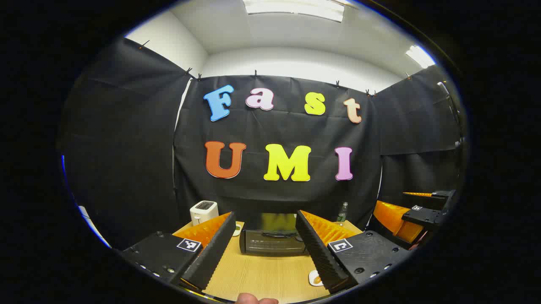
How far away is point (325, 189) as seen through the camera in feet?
2.83

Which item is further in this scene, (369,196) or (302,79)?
(302,79)

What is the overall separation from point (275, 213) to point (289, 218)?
0.34 metres

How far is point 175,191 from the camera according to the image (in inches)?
30.89

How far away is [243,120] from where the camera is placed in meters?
0.92

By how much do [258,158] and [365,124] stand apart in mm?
901

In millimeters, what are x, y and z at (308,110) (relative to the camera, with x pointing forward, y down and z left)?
(937, -391, -287)

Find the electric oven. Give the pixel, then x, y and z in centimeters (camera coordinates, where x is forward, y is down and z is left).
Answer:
(272,240), at (41.3, 35.9, -0.9)

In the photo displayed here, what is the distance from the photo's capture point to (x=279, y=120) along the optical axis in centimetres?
92.3

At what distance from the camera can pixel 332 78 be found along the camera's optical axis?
96.9 cm

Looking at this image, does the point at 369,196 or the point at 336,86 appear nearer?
the point at 369,196

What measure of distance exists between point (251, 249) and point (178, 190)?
734mm

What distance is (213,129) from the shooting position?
904 mm

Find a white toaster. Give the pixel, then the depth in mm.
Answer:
[203,211], 561 mm

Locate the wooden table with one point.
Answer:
[262,274]

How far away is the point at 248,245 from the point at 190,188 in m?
0.66

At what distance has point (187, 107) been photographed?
84.4 cm

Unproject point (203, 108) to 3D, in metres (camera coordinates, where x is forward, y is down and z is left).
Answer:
(0.907, -0.431, 0.525)

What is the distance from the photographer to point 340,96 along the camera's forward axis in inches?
37.01

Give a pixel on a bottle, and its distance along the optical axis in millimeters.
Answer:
[342, 212], 651 millimeters
